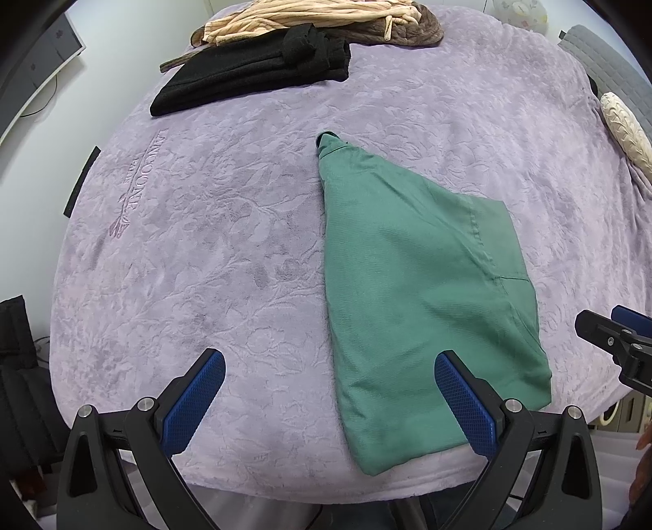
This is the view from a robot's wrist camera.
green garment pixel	(424, 293)
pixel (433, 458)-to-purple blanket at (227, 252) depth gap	9.6 cm.
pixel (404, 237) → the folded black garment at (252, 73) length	44.2 cm.
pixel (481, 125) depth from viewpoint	34.3 cm.
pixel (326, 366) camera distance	23.4 cm.
